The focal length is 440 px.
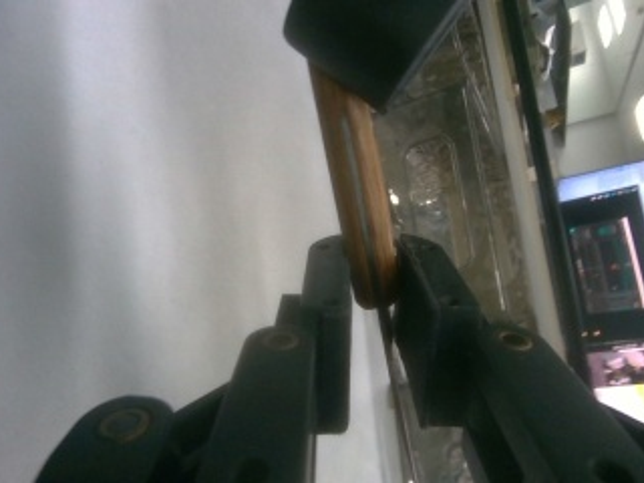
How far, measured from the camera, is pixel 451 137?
26.5 cm

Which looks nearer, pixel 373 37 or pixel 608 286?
pixel 373 37

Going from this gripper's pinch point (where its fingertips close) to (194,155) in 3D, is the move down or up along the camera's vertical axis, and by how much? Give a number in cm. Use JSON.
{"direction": "up", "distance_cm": 3.9}

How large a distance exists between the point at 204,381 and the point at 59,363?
4.7 cm

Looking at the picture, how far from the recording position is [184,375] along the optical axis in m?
0.134

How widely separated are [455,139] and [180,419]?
0.242 metres

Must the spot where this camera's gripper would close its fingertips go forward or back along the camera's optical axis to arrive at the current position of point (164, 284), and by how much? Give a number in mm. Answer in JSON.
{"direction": "forward", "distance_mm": 21}

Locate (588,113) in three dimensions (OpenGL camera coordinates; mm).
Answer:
(1943, 931, -3118)

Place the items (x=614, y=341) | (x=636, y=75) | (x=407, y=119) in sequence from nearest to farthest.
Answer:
(x=407, y=119) → (x=614, y=341) → (x=636, y=75)

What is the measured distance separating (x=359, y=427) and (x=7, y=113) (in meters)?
0.202

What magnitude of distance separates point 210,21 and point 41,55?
0.082 meters

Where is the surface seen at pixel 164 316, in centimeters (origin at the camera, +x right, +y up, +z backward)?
(-4.7, -2.3, -13.1)

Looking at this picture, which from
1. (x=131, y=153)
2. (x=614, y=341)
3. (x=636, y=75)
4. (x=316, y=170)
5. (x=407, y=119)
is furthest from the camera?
(x=636, y=75)

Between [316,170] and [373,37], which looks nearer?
[373,37]

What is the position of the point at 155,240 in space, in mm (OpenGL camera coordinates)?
(-50, 0, -134)

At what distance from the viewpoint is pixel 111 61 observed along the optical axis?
13.1 centimetres

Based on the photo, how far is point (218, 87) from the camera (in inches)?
6.85

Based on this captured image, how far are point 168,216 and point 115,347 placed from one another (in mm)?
43

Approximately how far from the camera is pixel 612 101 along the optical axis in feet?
9.886

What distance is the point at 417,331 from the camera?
0.081 meters

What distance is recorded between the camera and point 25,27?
0.110 meters

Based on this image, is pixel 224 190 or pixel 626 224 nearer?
pixel 224 190

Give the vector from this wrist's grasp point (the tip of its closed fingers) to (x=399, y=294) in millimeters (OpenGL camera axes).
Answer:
(5, -3, 19)

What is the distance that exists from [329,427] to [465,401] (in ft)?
0.081

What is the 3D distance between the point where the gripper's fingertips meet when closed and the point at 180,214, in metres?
0.068

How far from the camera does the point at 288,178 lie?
0.210 m

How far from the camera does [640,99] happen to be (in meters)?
2.901
